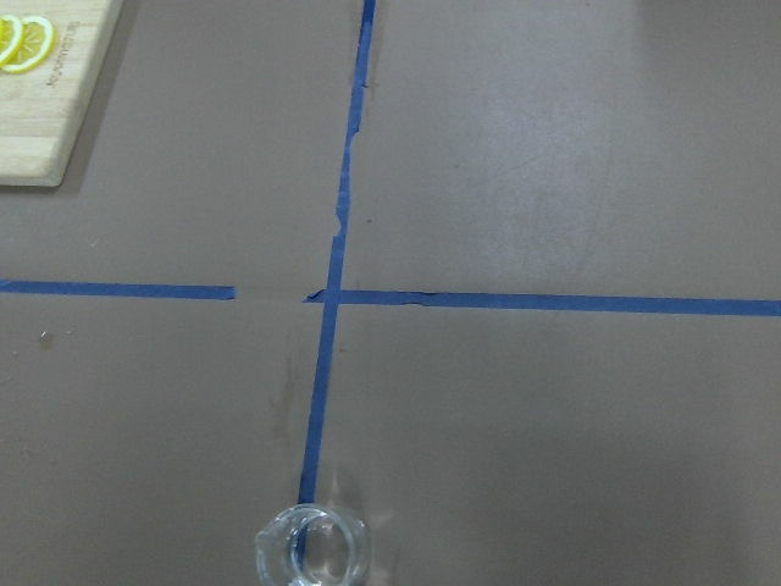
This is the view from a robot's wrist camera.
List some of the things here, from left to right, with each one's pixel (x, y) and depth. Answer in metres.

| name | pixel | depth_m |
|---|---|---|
| yellow lemon slice | [11, 27] | 0.488 |
| yellow lemon slice | [39, 38] | 0.485 |
| wooden cutting board | [43, 110] | 0.462 |
| clear glass cup | [305, 545] | 0.337 |

